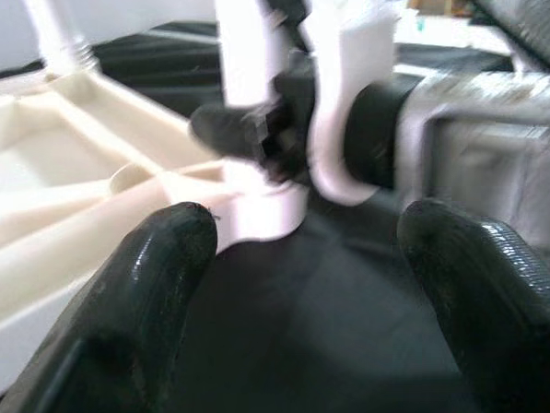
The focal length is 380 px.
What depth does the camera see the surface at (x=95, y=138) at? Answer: approx. 307mm
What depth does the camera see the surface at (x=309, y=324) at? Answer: approx. 194mm
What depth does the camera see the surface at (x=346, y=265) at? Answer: approx. 222mm
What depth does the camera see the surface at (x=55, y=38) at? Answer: approx. 371mm
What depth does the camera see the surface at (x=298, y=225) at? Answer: approx. 251mm
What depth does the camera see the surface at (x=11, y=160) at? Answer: approx. 311mm
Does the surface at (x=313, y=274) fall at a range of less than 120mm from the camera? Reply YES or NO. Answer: NO
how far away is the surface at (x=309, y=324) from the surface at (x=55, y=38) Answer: approx. 374mm
